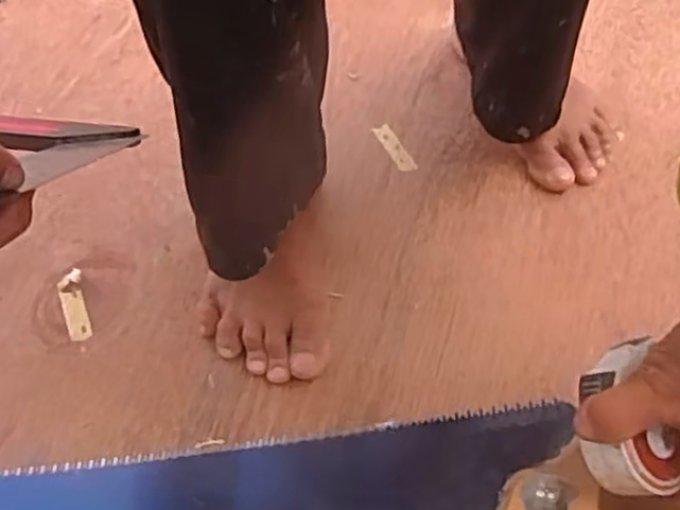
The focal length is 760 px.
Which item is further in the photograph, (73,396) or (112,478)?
(73,396)

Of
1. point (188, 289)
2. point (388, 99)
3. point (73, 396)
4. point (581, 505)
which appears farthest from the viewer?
point (388, 99)

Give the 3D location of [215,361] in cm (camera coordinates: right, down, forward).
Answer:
(-9.1, 7.7, 55.0)

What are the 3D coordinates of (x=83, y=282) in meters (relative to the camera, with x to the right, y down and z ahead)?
(-0.201, 0.022, 0.592)

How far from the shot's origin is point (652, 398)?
0.38m

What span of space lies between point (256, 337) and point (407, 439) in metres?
0.13

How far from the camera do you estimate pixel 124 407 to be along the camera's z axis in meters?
0.53

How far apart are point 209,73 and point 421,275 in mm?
265

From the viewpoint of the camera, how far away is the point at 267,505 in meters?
0.46

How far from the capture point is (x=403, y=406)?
52.3cm

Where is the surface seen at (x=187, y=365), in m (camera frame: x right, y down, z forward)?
(-0.111, 0.080, 0.548)

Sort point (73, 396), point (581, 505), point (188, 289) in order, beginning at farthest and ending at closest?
point (188, 289)
point (73, 396)
point (581, 505)

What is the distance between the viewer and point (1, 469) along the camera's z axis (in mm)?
496

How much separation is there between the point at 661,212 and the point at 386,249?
0.23 metres

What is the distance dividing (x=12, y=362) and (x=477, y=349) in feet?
1.11

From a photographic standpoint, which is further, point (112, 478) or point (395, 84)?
point (395, 84)

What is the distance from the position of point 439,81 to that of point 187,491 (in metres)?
0.46

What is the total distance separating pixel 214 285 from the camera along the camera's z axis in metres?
0.56

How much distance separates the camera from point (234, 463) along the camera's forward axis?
48.0 cm

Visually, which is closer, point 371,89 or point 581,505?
point 581,505

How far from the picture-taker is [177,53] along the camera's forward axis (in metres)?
0.38

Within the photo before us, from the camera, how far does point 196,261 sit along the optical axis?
23.86 inches

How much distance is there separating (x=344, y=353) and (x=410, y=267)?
95mm
